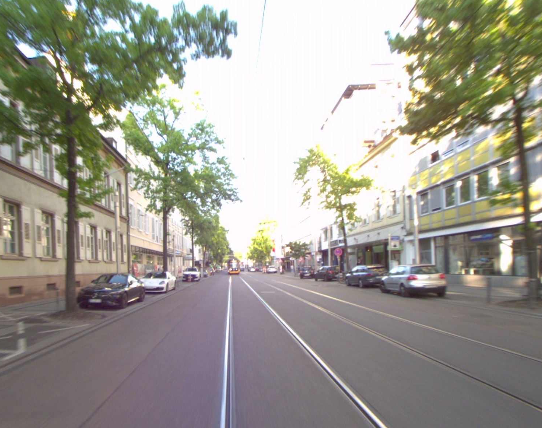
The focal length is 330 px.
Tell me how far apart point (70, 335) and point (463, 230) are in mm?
20672

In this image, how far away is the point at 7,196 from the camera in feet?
42.9

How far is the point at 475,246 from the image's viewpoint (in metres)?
24.0

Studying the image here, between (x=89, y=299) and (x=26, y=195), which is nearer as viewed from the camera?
(x=89, y=299)

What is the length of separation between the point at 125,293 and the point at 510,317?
43.5ft

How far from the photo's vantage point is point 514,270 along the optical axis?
60.8 ft

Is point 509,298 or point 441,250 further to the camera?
point 441,250

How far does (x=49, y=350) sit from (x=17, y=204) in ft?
33.8

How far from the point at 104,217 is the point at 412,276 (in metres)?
20.7

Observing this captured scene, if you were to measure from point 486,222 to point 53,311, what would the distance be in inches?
831

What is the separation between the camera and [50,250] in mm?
16237

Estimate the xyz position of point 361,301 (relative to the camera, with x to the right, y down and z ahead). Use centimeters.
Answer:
(375, 383, 1447)

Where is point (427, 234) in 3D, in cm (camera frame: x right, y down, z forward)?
(1022, 161, 2407)

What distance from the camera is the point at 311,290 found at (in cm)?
2060

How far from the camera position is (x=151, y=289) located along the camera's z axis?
19.5 meters

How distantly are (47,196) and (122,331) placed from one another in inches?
462

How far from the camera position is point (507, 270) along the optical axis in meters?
18.4

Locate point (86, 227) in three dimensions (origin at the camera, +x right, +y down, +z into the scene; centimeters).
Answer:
(-1218, 85, 2042)

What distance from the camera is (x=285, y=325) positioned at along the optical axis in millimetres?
9063

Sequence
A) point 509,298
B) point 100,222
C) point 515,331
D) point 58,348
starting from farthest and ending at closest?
1. point 100,222
2. point 509,298
3. point 515,331
4. point 58,348

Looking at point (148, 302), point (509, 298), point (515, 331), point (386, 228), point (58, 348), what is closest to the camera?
point (58, 348)

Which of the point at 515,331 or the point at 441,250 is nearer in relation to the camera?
the point at 515,331

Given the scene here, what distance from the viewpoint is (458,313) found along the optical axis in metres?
11.2
